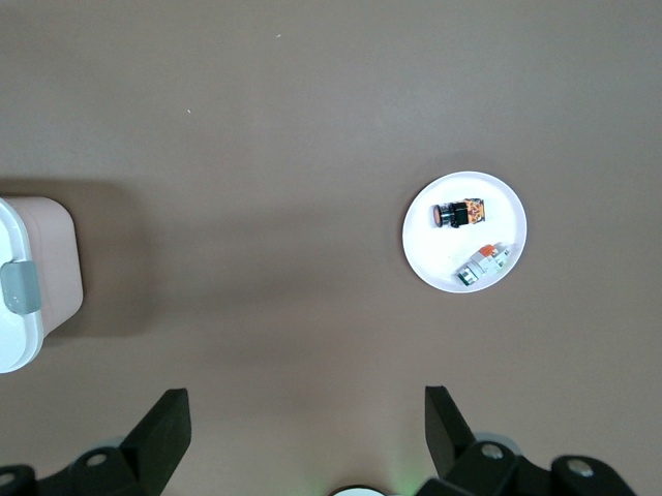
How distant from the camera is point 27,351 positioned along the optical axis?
1.660 ft

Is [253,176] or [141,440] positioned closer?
[141,440]

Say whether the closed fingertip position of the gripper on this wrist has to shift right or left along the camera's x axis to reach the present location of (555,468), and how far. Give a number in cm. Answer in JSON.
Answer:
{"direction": "right", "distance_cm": 6.5}

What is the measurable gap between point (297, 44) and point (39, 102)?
1.283ft

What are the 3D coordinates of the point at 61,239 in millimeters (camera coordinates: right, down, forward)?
(-396, -15, 577)

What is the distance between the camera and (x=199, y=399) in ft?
2.250

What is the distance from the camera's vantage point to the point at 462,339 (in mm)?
650

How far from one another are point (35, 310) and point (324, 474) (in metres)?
0.530

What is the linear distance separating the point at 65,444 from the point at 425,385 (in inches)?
25.54

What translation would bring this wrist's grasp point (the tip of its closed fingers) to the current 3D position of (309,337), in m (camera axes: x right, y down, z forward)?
(-0.028, 0.084, 0.492)

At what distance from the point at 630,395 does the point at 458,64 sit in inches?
23.92

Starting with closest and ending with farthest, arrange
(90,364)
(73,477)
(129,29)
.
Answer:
(73,477)
(129,29)
(90,364)

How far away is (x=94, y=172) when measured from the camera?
0.607 meters

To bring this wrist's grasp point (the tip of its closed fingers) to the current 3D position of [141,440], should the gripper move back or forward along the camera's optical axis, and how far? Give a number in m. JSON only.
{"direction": "back", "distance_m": 0.050}

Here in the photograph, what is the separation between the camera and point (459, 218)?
0.581m

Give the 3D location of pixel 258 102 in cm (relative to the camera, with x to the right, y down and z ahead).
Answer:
(-11.0, -21.4, 57.9)

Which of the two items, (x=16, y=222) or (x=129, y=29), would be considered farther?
(x=129, y=29)

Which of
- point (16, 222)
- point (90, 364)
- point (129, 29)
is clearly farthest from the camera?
point (90, 364)

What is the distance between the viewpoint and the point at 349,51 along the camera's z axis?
22.11 inches

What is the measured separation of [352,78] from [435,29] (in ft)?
0.434

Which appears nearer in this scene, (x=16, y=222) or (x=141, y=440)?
(x=141, y=440)

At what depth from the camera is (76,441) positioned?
0.710m

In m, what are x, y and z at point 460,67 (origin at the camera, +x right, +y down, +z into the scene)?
(0.180, -0.258, 0.563)

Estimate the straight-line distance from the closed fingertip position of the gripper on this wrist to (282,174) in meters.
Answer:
0.474

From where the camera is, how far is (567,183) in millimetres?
593

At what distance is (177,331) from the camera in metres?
0.660

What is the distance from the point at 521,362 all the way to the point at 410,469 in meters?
0.274
